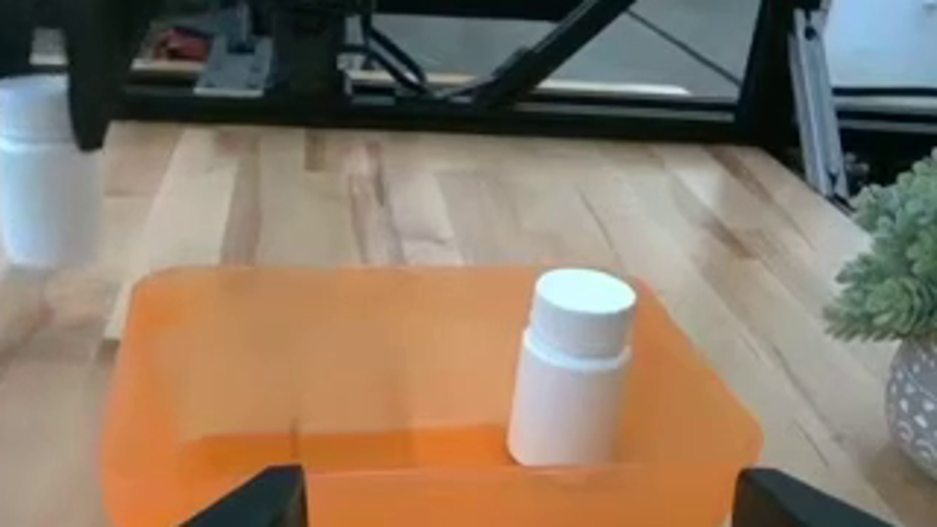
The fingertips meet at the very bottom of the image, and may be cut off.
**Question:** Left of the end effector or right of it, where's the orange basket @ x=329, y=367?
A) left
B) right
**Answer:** A

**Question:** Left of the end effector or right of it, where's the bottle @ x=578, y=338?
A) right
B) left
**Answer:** A

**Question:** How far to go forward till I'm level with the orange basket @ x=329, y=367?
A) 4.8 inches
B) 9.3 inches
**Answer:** B

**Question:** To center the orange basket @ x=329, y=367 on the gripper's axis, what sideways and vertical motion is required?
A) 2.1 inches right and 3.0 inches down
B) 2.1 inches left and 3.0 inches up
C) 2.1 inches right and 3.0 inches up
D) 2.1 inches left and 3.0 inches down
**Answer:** D

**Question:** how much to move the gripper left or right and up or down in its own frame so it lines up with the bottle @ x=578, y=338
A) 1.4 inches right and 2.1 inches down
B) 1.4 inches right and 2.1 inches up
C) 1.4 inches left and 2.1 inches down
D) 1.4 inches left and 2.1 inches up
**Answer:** A

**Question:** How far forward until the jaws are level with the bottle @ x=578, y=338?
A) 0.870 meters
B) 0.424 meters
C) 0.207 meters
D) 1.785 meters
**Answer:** C

